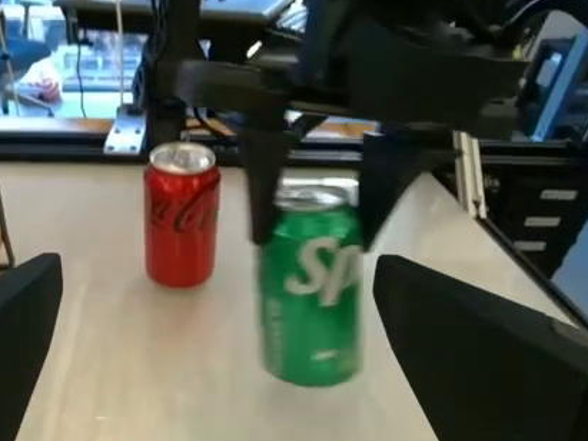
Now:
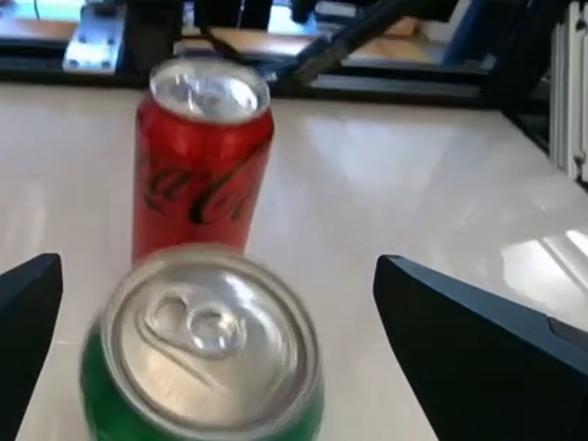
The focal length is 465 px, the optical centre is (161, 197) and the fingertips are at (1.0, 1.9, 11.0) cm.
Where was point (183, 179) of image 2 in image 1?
[168, 205]
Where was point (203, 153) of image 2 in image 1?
[179, 190]
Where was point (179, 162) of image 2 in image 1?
[165, 196]
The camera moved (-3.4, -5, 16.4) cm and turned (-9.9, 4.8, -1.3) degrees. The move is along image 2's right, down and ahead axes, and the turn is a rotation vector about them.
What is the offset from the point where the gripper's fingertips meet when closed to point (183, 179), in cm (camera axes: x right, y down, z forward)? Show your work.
Same point in image 1: (168, 205)
Lens distortion: small
Corrected for the turn = (168, 205) rotated by (9.9, -4.8, 1.3) degrees = (129, 124)
Parallax in y = 124 − 179 = -55 px
Pixels from centre = 124 − 197 = -73 px
Depth = (focal length × move down − pixels from centre × move ahead) / parallax = (465 × (-5) − (-73) × 16.4) / (-55) = (-2325 − (-1197.2)) / (-55) = -1127.8 / (-55) = 20.5 cm
Right of the camera = (x − centre x) × depth / focal length = (183 − 161) × 20.5 / 465 = 1.0 cm
Down from the camera = (y − centre y) × depth / focal length = (179 − 197) × 20.5 / 465 = -0.8 cm
Offset = (right, down, depth) − fingertips = (1.0, -0.8, 20.5) − (1.0, 1.9, 11.0) = (0.0, -2.7, 9.5) cm
Would the fingertips close on that exact spot? no
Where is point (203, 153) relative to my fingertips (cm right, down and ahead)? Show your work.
Same point in image 1: (179, 190)
Lens distortion: small
Corrected for the turn = (179, 190) rotated by (9.9, -4.8, 1.3) degrees = (141, 109)
Parallax in x = 141 − 203 = -62 px
Pixels from centre = 141 − 161 = -20 px
Depth = (focal length × move right − pixels from centre × move ahead) / parallax = (465 × (-3.4) − (-20) × 16.4) / (-62) = (-1581 − (-328)) / (-62) = -1253 / (-62) = 20.2 cm
Right of the camera = (x − centre x) × depth / focal length = (203 − 161) × 20.2 / 465 = 1.8 cm
Down from the camera = (y − centre y) × depth / focal length = (153 − 197) × 20.2 / 465 = -1.9 cm
Offset = (right, down, depth) − fingertips = (1.8, -1.9, 20.2) − (1.0, 1.9, 11.0) = (0.8, -3.8, 9.2) cm
Would the fingertips close on that exact spot? no
